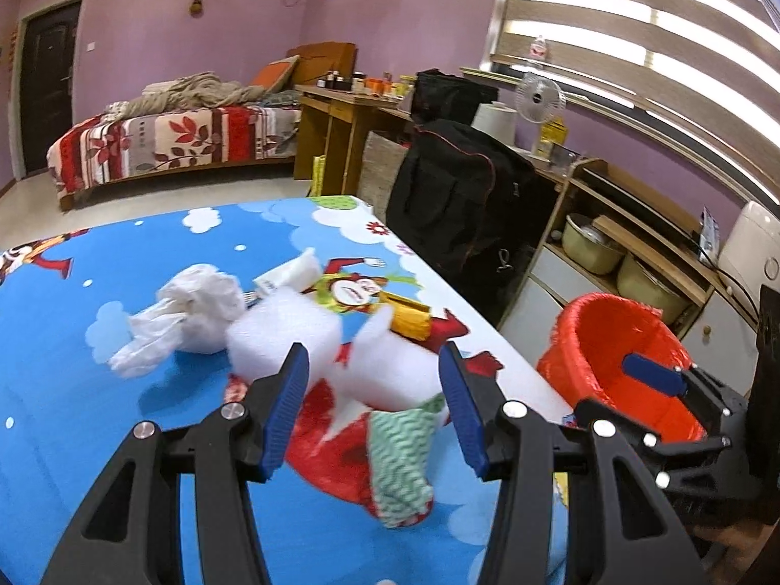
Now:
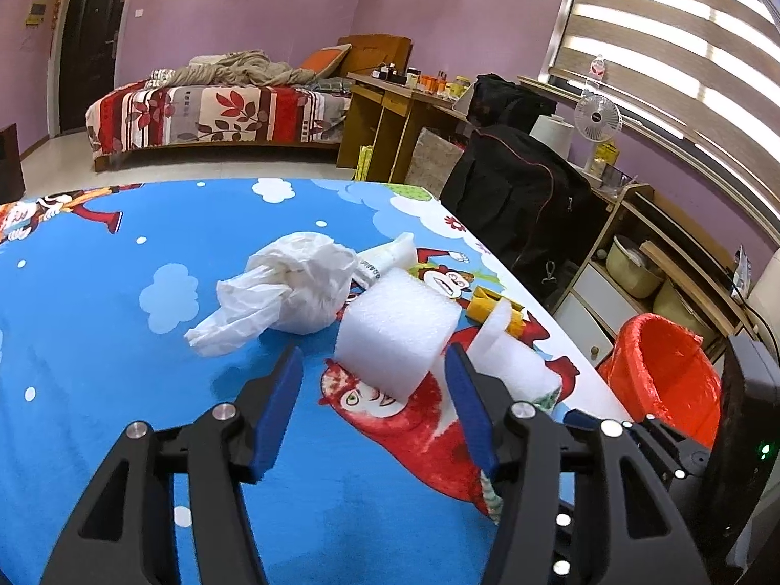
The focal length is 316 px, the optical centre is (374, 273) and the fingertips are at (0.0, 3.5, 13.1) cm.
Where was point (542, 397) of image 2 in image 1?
[429, 400]
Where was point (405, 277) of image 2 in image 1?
[287, 294]
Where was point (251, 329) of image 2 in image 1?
[157, 353]
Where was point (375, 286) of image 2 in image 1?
[259, 305]
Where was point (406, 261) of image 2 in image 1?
[307, 276]
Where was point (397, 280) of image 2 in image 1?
[279, 298]
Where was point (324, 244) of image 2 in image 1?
[209, 274]
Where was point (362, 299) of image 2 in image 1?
[244, 319]
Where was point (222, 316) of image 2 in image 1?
[135, 344]
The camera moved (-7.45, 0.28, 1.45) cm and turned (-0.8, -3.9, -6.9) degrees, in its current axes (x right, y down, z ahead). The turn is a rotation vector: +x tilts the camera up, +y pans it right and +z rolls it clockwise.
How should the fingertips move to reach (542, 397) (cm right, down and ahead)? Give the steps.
Match in image 1: (429, 400)
Lens distortion: too large to triangulate
Depth ~ 17.8 cm
Right of the camera ~ 11.3 cm
Down from the camera ~ 8.3 cm
Offset = (right, down, depth) - fingertips = (11.3, 8.3, 17.8) - (0.0, 3.5, 13.1) = (11.3, 4.8, 4.7) cm
Between the fingers? no
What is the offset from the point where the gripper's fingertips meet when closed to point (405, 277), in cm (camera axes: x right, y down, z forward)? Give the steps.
Match in image 1: (287, 294)
Lens distortion: small
Corrected for the turn = (287, 294) rotated by (0.8, 3.9, 6.9) degrees = (308, 280)
Parallax in x = 308 - 405 = -97 px
Pixels from centre = 308 - 374 = -66 px
Depth = (focal length * move right - pixels from centre * move ahead) / parallax = (316 * (-7.45) - (-66) * 1.45) / (-97) = (-2354.2 - (-95.7)) / (-97) = -2258.5 / (-97) = 23.3 cm
Right of the camera = (x - centre x) * depth / focal length = (405 - 374) * 23.3 / 316 = 2.3 cm
Down from the camera = (y - centre y) * depth / focal length = (277 - 273) * 23.3 / 316 = 0.3 cm
Offset = (right, down, depth) - fingertips = (2.3, 0.3, 23.3) - (0.0, 3.5, 13.1) = (2.3, -3.2, 10.2) cm
Between the fingers? no
